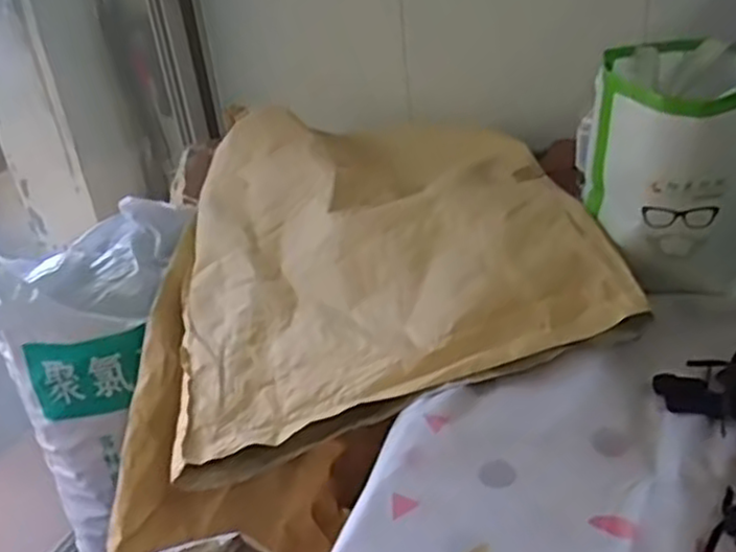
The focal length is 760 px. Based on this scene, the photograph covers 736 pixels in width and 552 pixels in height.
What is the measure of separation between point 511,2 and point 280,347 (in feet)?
2.255

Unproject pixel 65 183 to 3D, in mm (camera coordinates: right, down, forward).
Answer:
(-600, -183, 1507)

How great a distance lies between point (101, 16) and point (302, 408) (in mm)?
1000

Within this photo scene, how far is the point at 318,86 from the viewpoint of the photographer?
1.481m

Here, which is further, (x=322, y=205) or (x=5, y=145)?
(x=5, y=145)

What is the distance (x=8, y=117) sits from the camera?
1.480m

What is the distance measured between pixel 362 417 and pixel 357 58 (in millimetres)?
831

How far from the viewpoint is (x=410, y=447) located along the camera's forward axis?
2.232 ft

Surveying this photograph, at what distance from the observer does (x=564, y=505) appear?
0.611 m

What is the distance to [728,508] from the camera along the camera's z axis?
576mm

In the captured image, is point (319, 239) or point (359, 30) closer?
point (319, 239)

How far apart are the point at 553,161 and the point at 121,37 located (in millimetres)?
865

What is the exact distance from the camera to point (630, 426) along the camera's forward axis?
676mm

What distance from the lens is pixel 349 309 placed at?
891mm

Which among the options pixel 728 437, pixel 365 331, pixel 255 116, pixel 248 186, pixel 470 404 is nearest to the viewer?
pixel 728 437

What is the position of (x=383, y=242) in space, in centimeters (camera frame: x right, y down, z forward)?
(1.8, -4.0, 90.5)

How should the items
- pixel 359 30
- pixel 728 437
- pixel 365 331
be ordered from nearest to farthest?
pixel 728 437 → pixel 365 331 → pixel 359 30

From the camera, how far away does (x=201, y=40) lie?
1.421m

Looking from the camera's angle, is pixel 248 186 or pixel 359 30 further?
pixel 359 30

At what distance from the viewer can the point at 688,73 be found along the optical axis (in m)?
0.817

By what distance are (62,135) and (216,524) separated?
2.774 feet

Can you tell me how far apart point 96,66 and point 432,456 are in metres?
1.131

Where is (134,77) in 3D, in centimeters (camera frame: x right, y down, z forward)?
(-46.7, -39.6, 152.1)
